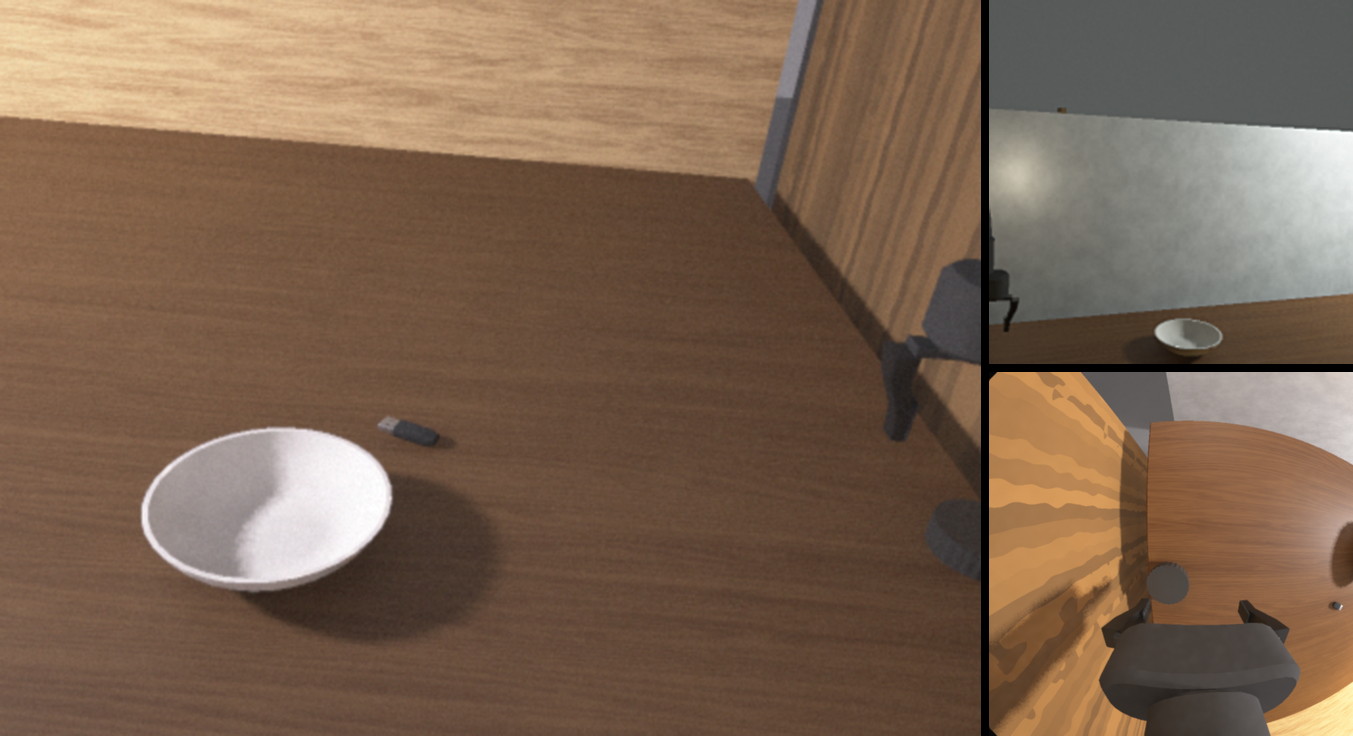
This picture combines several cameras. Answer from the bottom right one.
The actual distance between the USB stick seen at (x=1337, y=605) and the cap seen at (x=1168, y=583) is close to 366 mm.
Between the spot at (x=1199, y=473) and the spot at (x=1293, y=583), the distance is 230 mm.
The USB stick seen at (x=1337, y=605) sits 205 mm from the camera.
